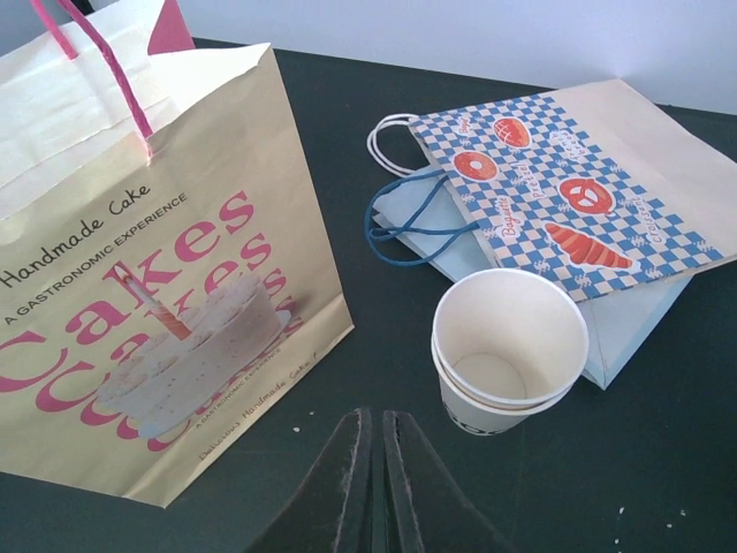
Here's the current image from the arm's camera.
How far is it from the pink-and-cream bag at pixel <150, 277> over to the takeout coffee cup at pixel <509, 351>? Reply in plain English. The distance from the pink-and-cream bag at pixel <150, 277> to the takeout coffee cup at pixel <509, 351> is 25.8 cm.
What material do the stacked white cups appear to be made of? Paper
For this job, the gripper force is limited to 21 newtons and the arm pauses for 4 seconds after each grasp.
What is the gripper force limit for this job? The gripper force limit is 21 newtons.
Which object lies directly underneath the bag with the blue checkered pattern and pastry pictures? A light blue object resembling a flat bag lies underneath the checkered bag.
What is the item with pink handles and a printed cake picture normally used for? Carrying cakes or other purchases
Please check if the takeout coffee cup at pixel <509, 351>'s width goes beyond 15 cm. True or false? False.
